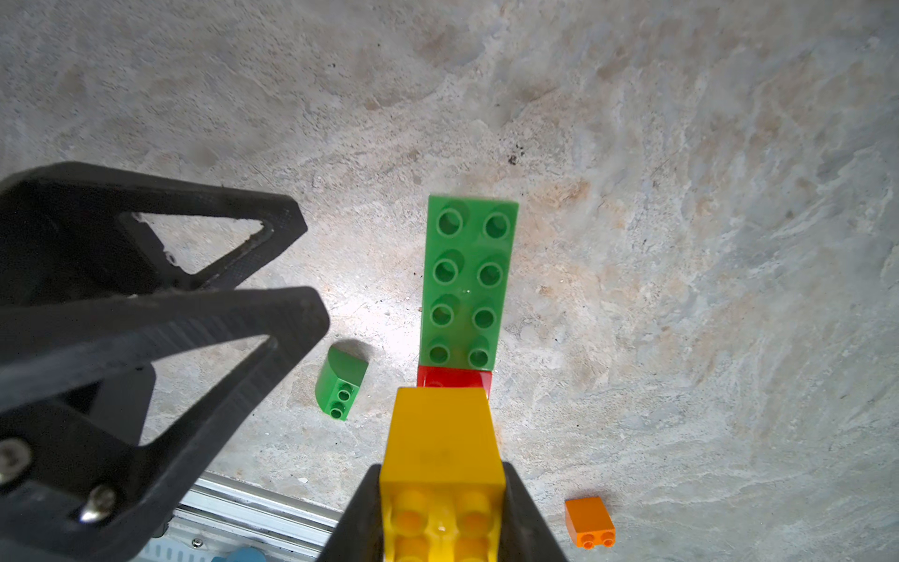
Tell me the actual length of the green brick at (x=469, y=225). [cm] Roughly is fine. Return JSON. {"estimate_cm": 6}
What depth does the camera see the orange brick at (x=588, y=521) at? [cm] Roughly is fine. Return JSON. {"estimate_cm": 27}
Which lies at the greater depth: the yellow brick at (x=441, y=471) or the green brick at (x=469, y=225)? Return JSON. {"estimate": "green brick"}
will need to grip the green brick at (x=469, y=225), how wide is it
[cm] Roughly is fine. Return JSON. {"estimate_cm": 3}
